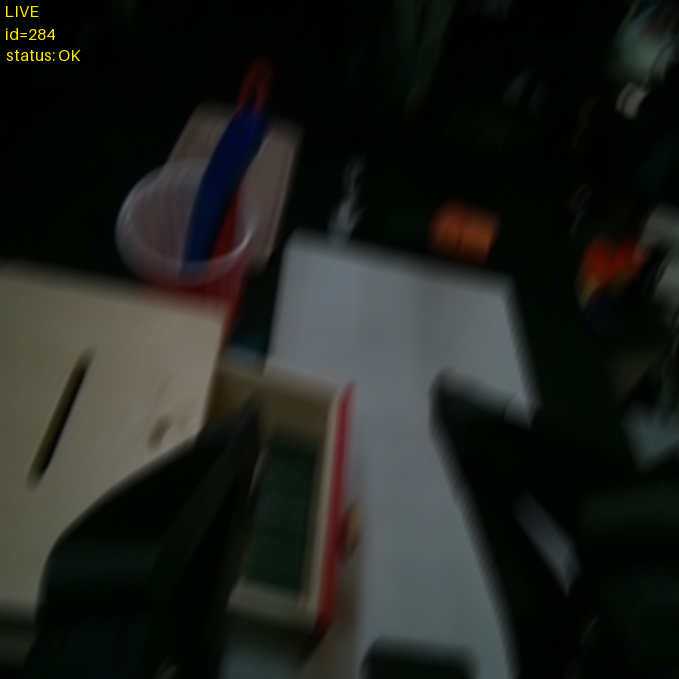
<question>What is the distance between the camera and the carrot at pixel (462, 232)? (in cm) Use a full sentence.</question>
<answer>The carrot at pixel (462, 232) is at a depth of 51.3 centimeters.</answer>
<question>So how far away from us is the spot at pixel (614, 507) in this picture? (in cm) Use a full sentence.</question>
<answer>The distance from the camera to the spot at pixel (614, 507) is 7.3 centimeters.</answer>
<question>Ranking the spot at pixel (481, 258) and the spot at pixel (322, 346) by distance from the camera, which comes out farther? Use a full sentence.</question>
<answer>Between the spot at pixel (481, 258) and the spot at pixel (322, 346), the object deeper in the scene is the spot at pixel (481, 258).</answer>
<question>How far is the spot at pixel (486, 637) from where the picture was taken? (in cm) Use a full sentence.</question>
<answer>Relative to the camera, the spot at pixel (486, 637) sits at a depth of 31.0 centimeters.</answer>
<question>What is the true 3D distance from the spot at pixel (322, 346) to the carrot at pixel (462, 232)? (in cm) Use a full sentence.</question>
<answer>Measured point to point, the spot at pixel (322, 346) and the carrot at pixel (462, 232) are 22.1 centimeters apart.</answer>
